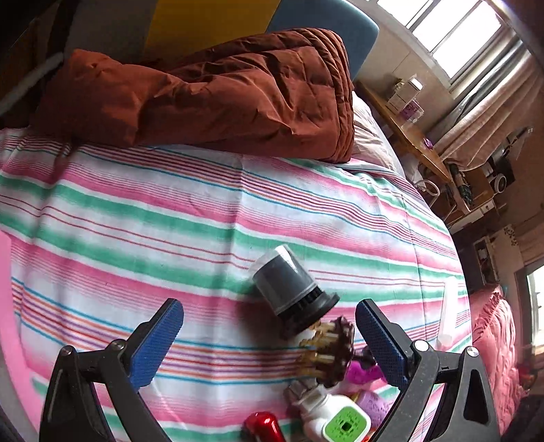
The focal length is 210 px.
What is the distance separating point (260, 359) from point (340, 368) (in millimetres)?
67

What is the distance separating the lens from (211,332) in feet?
0.471

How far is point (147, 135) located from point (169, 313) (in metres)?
0.183

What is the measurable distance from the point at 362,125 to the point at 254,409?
0.526 meters

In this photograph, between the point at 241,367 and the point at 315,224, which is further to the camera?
the point at 315,224

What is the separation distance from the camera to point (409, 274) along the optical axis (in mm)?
284

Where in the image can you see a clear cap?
(290, 292)

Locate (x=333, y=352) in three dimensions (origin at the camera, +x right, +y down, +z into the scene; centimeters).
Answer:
(4.6, 9.7, 13.0)

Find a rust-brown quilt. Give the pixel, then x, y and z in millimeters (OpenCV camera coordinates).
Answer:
(202, 87), at (-72, -144, 185)

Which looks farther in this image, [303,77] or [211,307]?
[303,77]

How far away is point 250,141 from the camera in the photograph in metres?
0.232

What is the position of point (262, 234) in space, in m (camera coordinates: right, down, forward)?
(-0.009, 0.013, 0.207)

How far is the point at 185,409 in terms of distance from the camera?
10.1cm

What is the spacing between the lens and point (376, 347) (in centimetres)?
7.6

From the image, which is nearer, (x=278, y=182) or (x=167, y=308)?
(x=167, y=308)

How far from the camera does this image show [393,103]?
74.2 cm

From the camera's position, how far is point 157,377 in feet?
0.352

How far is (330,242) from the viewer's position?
241 mm

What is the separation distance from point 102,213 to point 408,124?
3.907 feet
